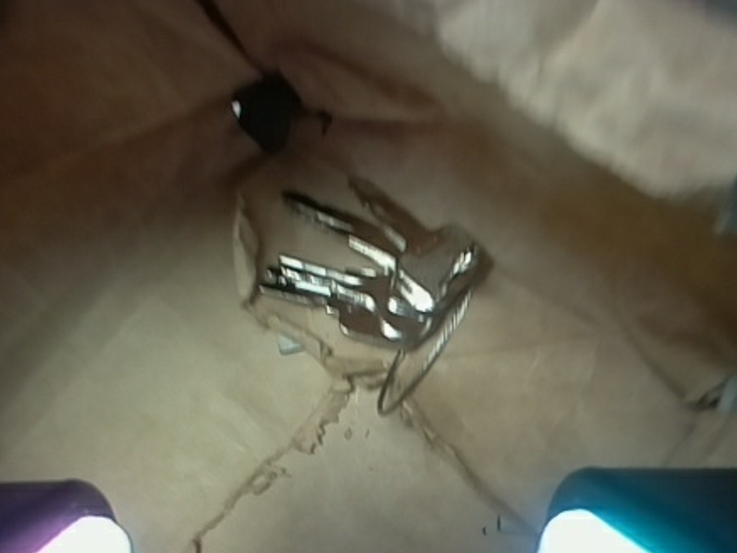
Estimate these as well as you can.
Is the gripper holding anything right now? No, the gripper's fingers are apart with nothing between them.
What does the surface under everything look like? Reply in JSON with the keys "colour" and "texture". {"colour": "tan brown", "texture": "creased"}
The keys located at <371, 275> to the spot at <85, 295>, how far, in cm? 8.9
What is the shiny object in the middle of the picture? A bunch of keys on a ring
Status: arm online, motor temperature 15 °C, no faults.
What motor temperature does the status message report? 15 °C
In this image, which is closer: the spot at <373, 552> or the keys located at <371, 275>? spot at <373, 552>
